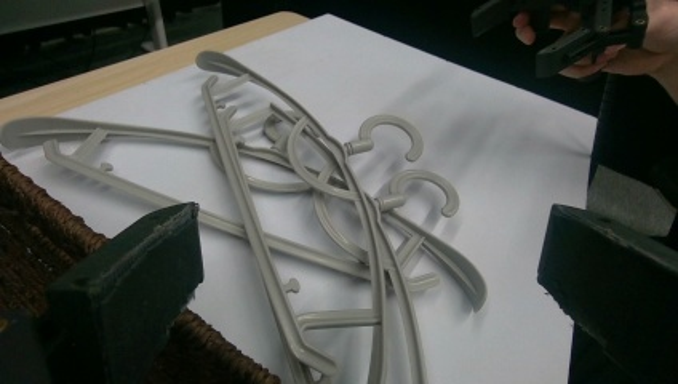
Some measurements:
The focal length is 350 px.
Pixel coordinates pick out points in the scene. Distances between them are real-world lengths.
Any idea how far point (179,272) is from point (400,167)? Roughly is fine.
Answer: 326 millimetres
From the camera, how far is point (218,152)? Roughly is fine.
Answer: 344 millimetres
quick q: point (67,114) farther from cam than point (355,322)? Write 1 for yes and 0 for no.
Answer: 1
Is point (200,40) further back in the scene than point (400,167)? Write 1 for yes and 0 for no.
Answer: 1
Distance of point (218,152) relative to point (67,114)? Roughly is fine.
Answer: 172 millimetres
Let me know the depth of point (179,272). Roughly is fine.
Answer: 77 millimetres
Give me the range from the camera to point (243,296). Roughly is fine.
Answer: 252 millimetres
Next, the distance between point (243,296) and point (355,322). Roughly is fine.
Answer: 83 millimetres
